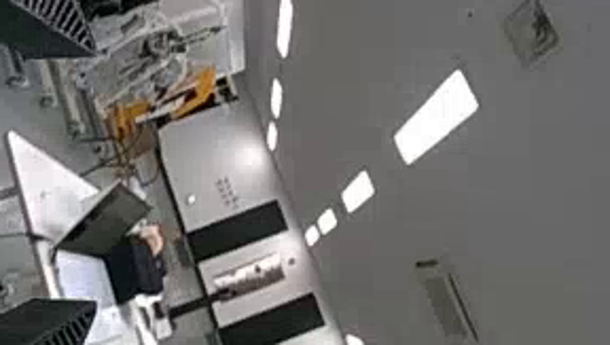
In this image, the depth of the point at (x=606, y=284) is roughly 2341 millimetres.
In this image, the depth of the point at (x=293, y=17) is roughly 5587 millimetres.
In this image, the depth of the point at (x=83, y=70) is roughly 4601 millimetres.
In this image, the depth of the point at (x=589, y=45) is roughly 1952 millimetres.
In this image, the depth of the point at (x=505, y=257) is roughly 3110 millimetres.
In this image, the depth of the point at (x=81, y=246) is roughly 1172 millimetres.
